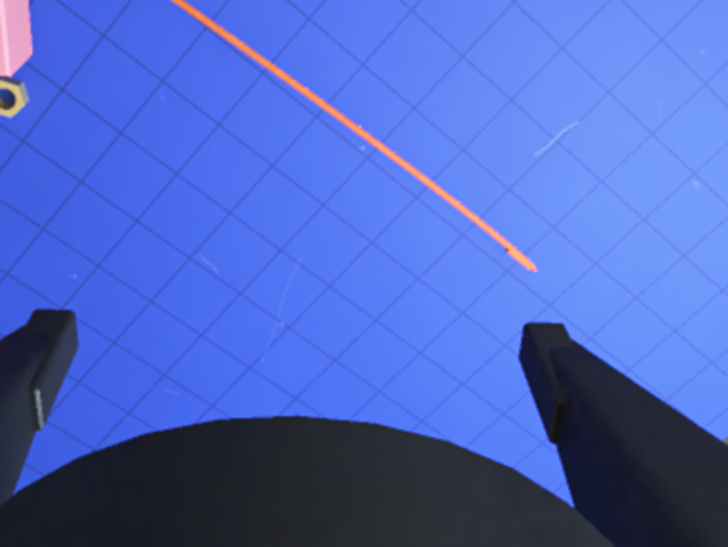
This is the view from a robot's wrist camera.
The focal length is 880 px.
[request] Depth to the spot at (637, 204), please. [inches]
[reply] about 18.1 inches
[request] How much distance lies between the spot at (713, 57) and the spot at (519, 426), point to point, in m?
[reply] about 0.228 meters
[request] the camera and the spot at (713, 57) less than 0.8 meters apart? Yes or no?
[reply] yes
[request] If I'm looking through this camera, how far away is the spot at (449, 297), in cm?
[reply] about 47.6 centimeters
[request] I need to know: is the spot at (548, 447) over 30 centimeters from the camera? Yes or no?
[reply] yes
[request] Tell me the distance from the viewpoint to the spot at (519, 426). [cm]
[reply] about 52.3 centimeters
